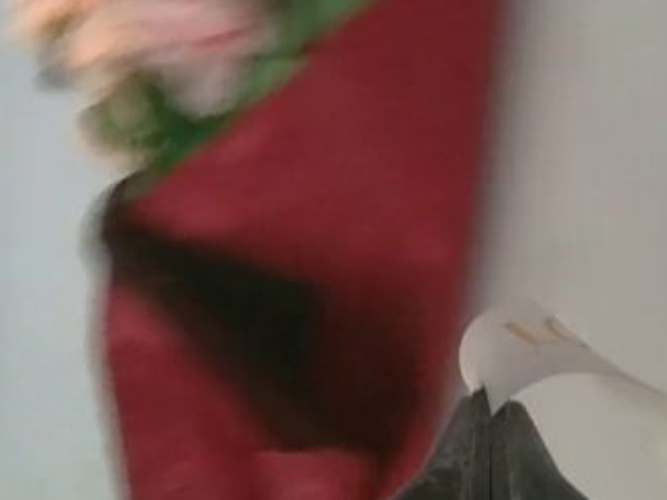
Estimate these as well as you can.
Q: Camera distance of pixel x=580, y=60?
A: Close to 37.7 cm.
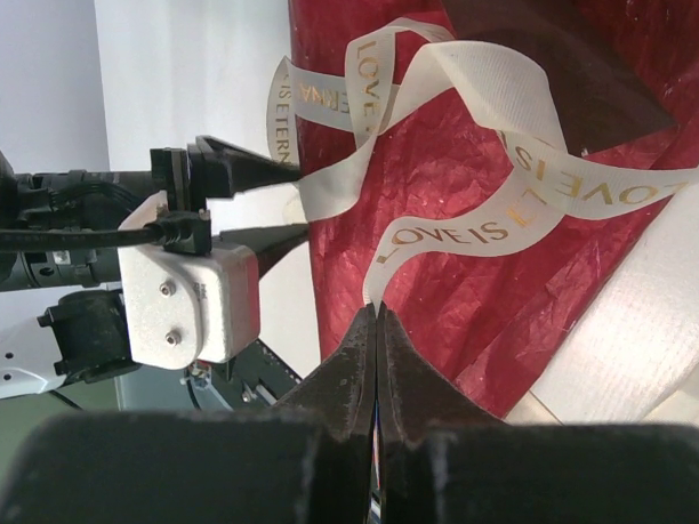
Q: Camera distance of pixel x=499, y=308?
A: Close to 22.7 cm.
